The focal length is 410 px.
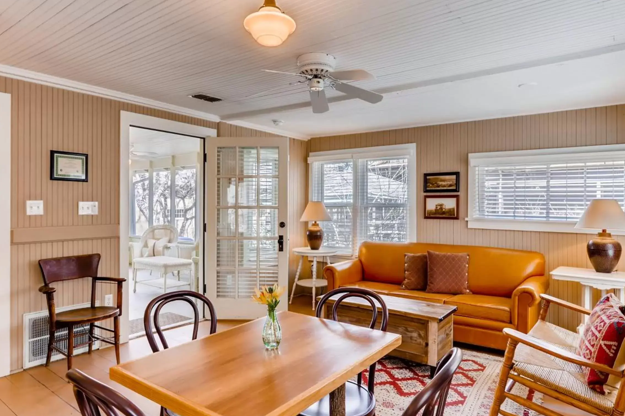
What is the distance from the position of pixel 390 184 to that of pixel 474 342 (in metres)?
2.37

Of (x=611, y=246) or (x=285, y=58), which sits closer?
(x=285, y=58)

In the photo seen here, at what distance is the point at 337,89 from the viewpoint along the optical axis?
305 centimetres

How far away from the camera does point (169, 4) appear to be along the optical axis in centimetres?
220

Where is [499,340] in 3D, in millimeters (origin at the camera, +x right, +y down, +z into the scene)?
(1670, 1185, 3710)

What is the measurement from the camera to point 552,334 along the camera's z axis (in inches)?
114

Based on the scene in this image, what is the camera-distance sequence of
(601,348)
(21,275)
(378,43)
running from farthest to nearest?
(21,275) → (378,43) → (601,348)

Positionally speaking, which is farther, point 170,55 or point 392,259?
point 392,259

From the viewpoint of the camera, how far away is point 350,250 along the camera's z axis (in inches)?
229

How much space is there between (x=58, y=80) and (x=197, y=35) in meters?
1.67

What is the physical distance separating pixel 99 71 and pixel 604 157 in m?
4.70

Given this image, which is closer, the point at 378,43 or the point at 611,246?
the point at 378,43

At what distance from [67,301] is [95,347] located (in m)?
0.53

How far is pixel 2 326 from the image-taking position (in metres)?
3.20

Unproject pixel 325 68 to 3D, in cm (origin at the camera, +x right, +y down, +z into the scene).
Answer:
(9, -98, 290)

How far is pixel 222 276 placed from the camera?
15.8 feet

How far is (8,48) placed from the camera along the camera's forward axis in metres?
2.82

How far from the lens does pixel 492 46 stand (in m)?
2.77

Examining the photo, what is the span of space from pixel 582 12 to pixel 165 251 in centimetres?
644

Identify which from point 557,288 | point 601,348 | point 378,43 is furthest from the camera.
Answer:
point 557,288

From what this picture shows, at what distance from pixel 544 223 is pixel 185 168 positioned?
18.6 ft

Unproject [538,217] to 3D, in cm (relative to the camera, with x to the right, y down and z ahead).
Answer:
(244, 10, 450)

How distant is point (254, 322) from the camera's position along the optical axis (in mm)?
2221
